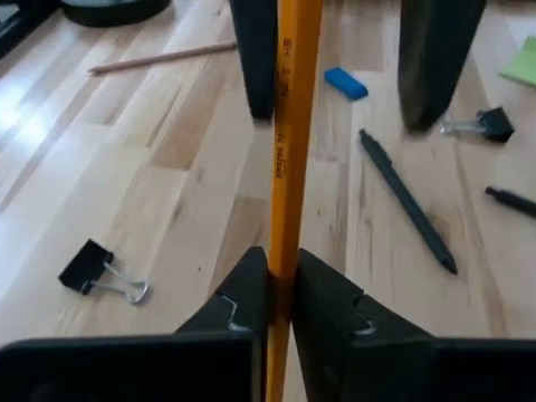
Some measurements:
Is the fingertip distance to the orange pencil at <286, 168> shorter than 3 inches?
Yes

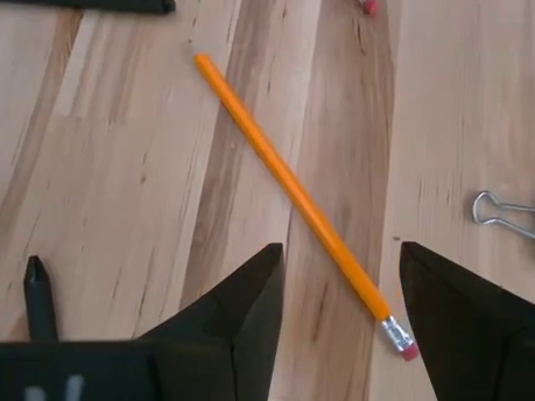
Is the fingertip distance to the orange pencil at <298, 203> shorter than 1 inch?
No

